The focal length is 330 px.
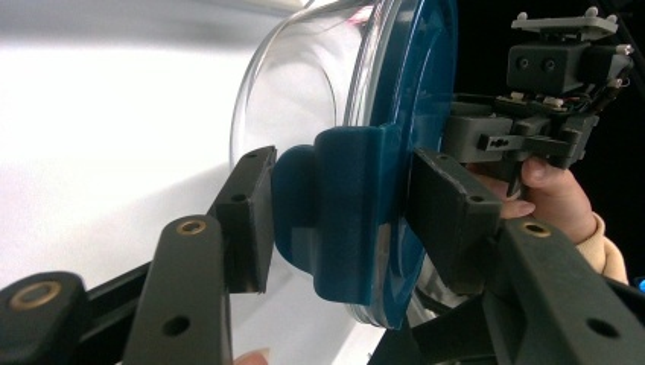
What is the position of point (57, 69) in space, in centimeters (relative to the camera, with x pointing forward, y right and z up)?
(16.5, -13.4, 5.7)

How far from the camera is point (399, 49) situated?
9.9 cm

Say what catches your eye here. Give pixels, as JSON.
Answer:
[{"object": "clear glass bowl", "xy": [297, 92]}]

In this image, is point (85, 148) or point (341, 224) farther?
point (85, 148)

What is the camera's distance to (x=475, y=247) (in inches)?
3.11

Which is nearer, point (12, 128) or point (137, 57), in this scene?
point (12, 128)

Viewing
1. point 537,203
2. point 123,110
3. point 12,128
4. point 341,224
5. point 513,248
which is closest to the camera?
point 513,248

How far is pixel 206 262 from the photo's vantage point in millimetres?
63

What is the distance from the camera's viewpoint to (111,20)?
200mm

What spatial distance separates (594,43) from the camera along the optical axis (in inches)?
8.79

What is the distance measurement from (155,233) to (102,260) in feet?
0.086

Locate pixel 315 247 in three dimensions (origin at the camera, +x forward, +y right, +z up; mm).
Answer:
(108, -2, -21)

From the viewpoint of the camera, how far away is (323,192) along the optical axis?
3.91 inches

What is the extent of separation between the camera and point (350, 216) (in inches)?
3.88

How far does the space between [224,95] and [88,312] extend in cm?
20.3

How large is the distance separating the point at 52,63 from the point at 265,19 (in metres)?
0.208

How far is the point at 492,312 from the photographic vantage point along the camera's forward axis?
74mm

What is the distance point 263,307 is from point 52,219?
0.361ft
